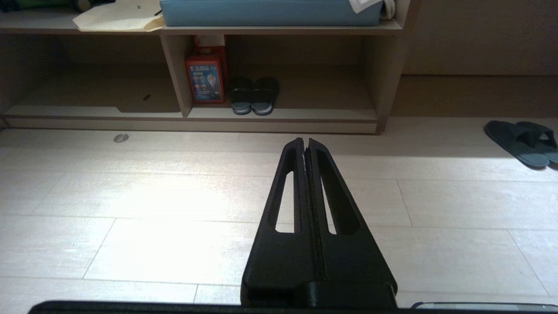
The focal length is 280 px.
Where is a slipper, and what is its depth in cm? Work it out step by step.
Position in the image: (512, 135)
Edge pixels: (510, 153), (529, 128)
Span in the image = √((529 − 510)² + (153 − 128)²) = 31 px
True span ≈ 11.3 cm
Distance = focal length × true span / span in the image = 280 × 11.3 / 31 = 102.1 cm
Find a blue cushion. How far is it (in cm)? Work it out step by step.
Position in the image: (312, 18)
Edge pixels: (163, 13), (379, 13)
Span in the image = 379 − 163 = 216 px
True span ≈ 69.0 cm
Distance = focal length × true span / span in the image = 280 × 69.0 / 216 = 89.4 cm
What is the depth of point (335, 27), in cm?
91.2
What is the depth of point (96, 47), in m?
1.482
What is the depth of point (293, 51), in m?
1.456
